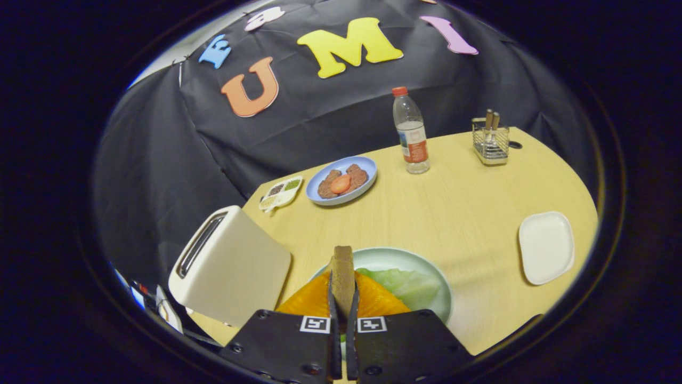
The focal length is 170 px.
1. Depth of the wooden table seen at (453, 208) from the viewer, in cm? Answer in a sentence.
The z-distance from the camera to the wooden table seen at (453, 208) is 27.2 centimetres.
2. For the log: distance between the small white condiment dish seen at (281, 192) and the pale green plate seen at (396, 257), in cm? Answer in a sentence.
The distance of the small white condiment dish seen at (281, 192) from the pale green plate seen at (396, 257) is about 45.7 centimetres.
3. distance from camera to the point at (241, 206), in cm? Answer in a sentence.
Seen from the camera, the point at (241, 206) lies at a depth of 88.0 centimetres.
4. How far does the small white condiment dish seen at (281, 192) lie from the point of view of this shot, in cm? Answer in a sentence.
The camera depth at the small white condiment dish seen at (281, 192) is 55.7 centimetres.
5. Quick one: the white toaster seen at (234, 266) nearer the lens than the pale green plate seen at (396, 257)? Yes or no?
yes
